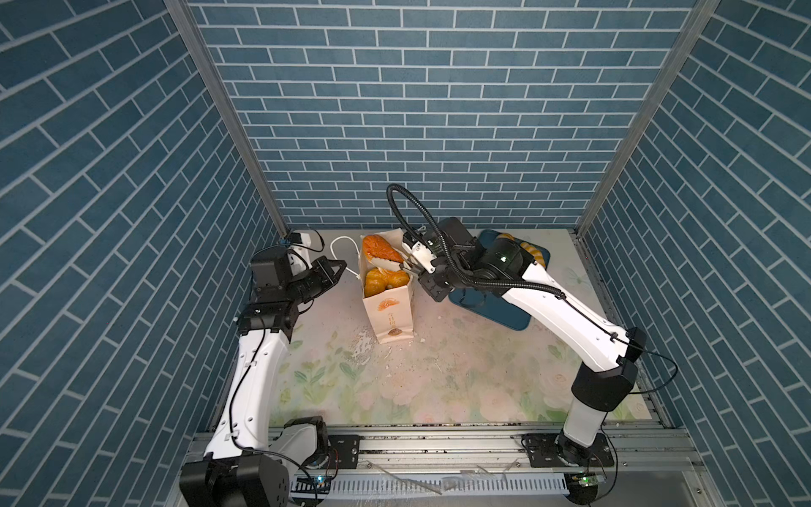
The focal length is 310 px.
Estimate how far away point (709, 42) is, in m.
0.731
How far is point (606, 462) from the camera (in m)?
0.745
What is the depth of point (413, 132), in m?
0.967
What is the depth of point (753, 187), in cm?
62.5
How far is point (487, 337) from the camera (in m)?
0.953
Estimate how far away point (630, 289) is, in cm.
98.7
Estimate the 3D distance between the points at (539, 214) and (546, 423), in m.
0.752
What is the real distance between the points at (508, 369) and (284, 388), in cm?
62.6
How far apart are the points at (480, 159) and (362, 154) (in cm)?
39.3
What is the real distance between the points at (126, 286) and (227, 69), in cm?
61.5
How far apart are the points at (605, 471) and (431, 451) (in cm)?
39.7
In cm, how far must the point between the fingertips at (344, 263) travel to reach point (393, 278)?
18.1
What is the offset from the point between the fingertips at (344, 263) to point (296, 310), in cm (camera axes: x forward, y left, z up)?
-17.7, 4.4, -8.6
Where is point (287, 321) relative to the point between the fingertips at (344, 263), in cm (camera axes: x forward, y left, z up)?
-22.2, 4.3, -9.7
